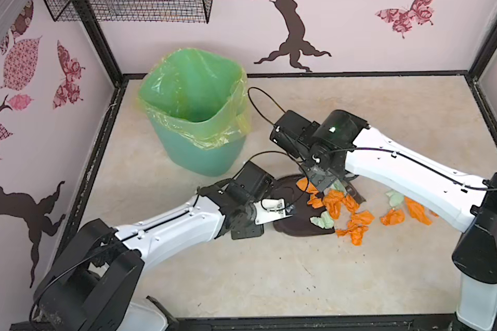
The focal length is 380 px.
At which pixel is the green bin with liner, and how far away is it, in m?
(196, 102), 1.075 m
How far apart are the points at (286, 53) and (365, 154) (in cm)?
74.1
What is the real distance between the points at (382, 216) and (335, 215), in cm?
11.5
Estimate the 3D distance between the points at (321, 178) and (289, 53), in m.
0.59
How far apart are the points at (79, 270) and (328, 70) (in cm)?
95.2
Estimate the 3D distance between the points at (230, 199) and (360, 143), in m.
0.25
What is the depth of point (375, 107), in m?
1.16
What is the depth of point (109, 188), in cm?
97.2
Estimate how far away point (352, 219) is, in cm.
90.7
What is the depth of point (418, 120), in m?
1.12
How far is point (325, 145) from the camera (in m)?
0.55
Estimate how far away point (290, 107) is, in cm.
114.6
